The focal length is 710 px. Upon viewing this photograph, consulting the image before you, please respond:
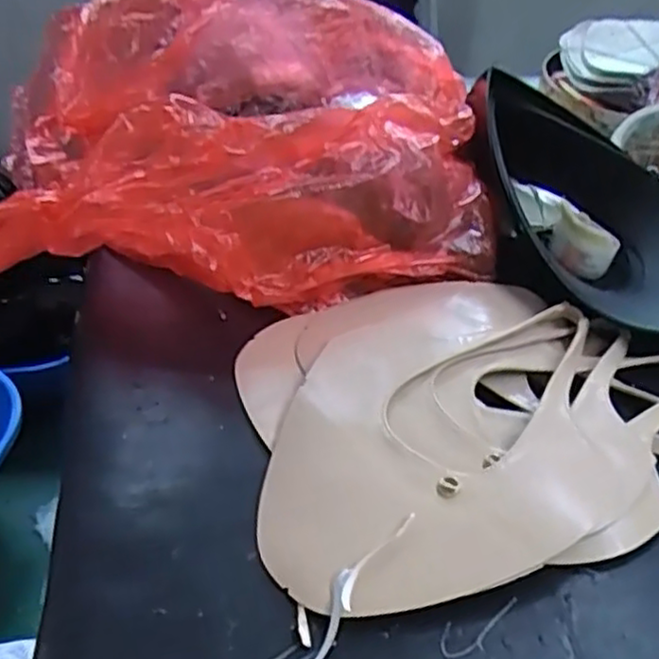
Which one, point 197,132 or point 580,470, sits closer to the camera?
point 580,470

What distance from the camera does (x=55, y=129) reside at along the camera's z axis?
2.015 ft

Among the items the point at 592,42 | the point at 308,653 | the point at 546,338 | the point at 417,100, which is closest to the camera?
the point at 308,653

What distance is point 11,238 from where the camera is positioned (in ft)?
1.491

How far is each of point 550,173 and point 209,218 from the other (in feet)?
0.958

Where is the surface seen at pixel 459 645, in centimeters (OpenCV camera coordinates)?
(5.5, 13.4, 29.4)

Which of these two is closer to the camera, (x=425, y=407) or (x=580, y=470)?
(x=580, y=470)

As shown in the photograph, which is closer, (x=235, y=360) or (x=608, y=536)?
(x=608, y=536)

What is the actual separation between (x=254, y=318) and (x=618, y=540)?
0.810ft

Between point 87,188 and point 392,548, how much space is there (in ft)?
0.938

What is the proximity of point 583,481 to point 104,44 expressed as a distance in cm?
50.0

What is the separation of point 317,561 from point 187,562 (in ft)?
0.195

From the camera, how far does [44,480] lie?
4.038 ft

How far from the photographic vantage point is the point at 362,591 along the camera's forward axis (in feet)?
0.977

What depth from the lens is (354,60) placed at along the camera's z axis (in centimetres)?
59.3

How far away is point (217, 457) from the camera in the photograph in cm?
37.2

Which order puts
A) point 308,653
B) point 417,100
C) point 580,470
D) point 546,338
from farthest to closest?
point 417,100, point 546,338, point 580,470, point 308,653

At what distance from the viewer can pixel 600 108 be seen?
57.7 cm

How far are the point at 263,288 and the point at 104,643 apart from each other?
21.8 centimetres

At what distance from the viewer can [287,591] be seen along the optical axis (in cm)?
31.1

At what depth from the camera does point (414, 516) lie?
316mm

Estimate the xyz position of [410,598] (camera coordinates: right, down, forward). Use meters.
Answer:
(0.035, 0.114, 0.296)

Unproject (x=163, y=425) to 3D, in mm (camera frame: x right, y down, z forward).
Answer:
(-88, 52, 390)
